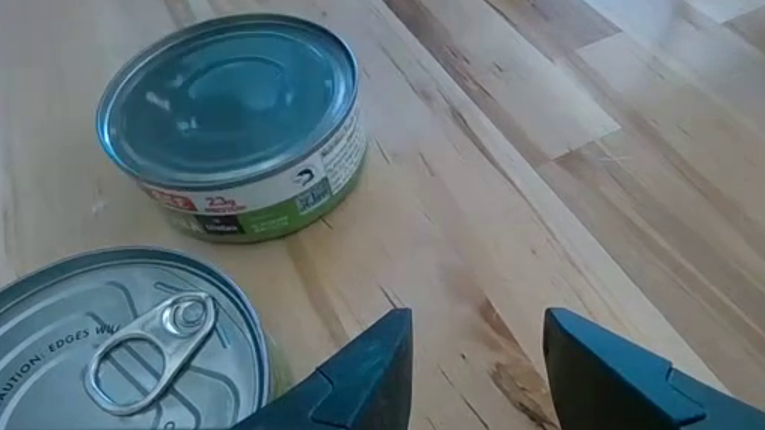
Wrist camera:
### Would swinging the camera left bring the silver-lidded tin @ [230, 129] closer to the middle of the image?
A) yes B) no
A) yes

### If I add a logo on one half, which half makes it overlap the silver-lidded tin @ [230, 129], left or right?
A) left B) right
A) left

